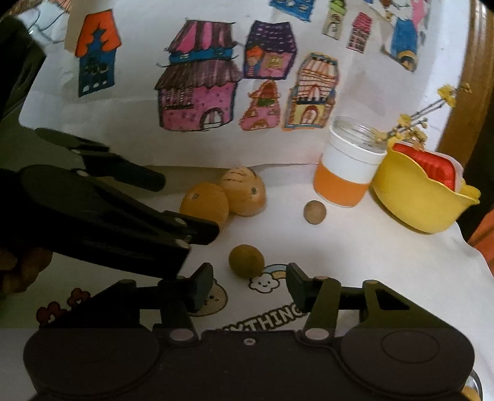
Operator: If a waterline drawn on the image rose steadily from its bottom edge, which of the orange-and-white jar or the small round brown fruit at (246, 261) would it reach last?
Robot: the orange-and-white jar
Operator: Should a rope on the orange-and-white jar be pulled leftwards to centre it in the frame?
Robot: yes
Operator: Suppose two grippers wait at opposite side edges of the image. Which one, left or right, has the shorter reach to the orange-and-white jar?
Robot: right
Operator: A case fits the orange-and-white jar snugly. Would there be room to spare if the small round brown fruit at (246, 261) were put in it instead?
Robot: yes
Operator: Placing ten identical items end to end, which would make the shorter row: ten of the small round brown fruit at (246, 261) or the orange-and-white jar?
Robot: the small round brown fruit
